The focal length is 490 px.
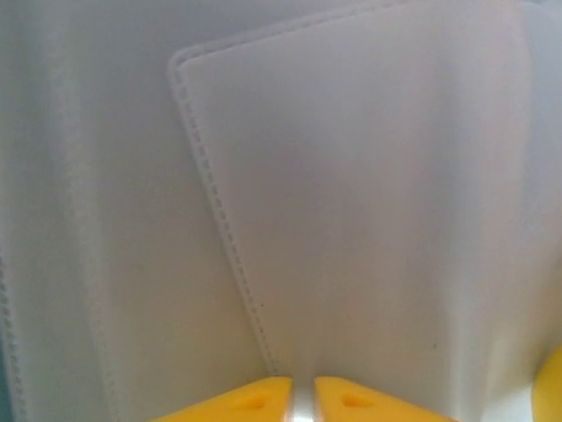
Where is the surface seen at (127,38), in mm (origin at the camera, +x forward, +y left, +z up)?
(68, 21, 24)

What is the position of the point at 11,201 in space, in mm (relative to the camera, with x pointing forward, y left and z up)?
(71, 39, 1)

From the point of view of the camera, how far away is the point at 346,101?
0.078 meters

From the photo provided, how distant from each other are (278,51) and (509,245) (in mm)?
60

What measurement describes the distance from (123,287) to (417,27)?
63 mm

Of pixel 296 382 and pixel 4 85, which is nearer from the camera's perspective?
pixel 4 85

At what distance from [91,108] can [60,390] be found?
0.048 metres

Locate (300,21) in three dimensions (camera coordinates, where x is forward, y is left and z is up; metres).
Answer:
(0.073, -0.003, 0.028)

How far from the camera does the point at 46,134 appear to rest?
2.73 inches

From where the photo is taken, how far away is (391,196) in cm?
8.5

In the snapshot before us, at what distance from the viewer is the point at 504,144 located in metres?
0.088

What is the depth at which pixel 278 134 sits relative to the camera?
0.252ft

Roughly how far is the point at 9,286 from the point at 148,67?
40mm

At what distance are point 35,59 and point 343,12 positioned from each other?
0.044 metres

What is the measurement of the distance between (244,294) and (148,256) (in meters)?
0.018

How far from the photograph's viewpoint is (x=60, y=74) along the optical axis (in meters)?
0.068

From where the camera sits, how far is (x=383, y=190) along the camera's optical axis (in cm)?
8.5

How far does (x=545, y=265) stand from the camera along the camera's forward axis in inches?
3.90

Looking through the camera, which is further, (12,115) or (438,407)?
(438,407)

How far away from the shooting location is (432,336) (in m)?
0.097

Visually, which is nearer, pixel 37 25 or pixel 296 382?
pixel 37 25
